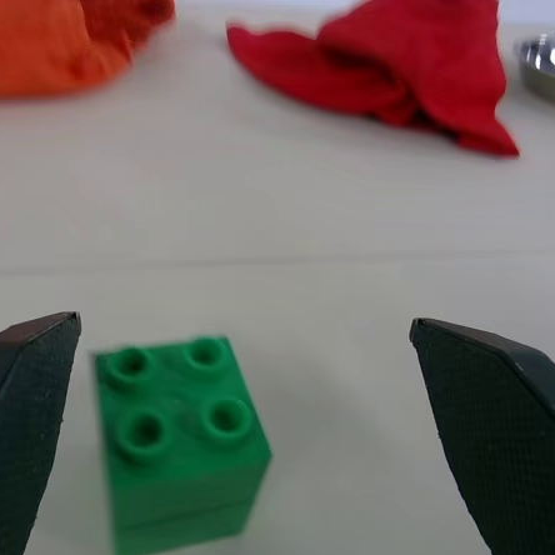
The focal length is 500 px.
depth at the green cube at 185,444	9.8 centimeters.
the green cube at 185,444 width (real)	3.2 centimeters.
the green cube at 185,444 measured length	4.6 centimeters.
